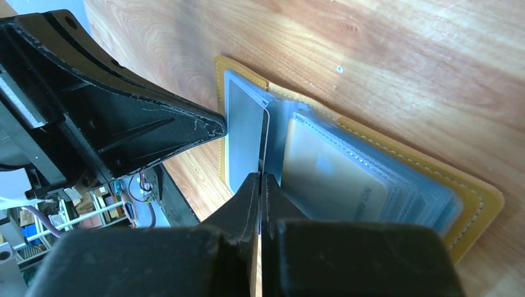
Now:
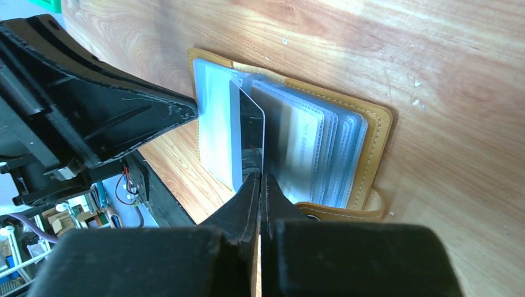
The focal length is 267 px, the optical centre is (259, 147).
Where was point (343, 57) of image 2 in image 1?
[427, 106]
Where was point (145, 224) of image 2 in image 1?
[157, 222]
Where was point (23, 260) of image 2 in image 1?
[44, 228]
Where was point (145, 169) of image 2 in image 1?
[159, 169]
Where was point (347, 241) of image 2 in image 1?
on the gripper
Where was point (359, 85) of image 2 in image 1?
[445, 146]
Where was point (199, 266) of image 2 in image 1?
on the gripper
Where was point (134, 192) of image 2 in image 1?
[147, 188]
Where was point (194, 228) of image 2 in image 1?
on the gripper
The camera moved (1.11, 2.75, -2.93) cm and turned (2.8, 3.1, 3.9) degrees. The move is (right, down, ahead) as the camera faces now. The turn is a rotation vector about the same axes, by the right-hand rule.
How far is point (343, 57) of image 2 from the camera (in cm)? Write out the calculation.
Same point in image 1: (427, 106)
Lens distortion: small
Corrected for the turn = (427, 106) rotated by (-2.8, -3.1, -3.9) degrees = (404, 110)
Disparity in x = 404 - 343 = 61 px
Pixels from centre = 404 - 259 = 145 px
Depth = (focal length * move right - pixels from centre * move ahead) / disparity = (267 * 1.11 - 145 * (-2.93)) / 61 = (296.37 - (-424.85)) / 61 = 721.22 / 61 = 11.8 cm
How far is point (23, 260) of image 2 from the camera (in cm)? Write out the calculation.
Same point in image 1: (44, 228)
Lens distortion: small
Corrected for the turn = (44, 228) rotated by (-2.8, -3.1, -3.9) degrees = (22, 263)
Disparity in y = 263 - 260 = 3 px, too small to triangulate
Estimated depth ~ 327.2 cm
